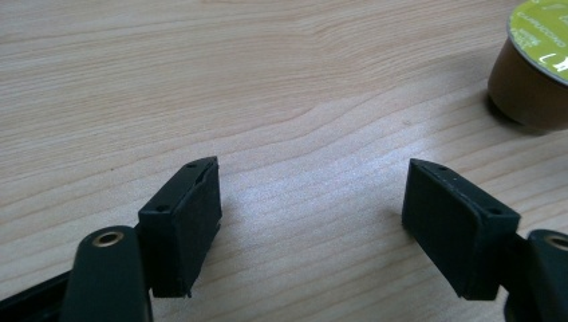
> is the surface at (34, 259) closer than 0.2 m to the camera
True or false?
True
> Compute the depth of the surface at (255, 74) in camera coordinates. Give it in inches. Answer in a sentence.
In camera coordinates, the surface at (255, 74) has a depth of 5.7 in.
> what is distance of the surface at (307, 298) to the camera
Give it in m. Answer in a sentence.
Relative to the camera, the surface at (307, 298) sits at a depth of 0.095 m.
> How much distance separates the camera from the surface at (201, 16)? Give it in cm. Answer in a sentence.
In camera coordinates, the surface at (201, 16) has a depth of 16.5 cm.
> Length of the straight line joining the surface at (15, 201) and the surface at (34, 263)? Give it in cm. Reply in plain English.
Straight-line distance, the surface at (15, 201) to the surface at (34, 263): 2.8 cm.
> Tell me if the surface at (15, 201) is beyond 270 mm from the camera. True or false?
False
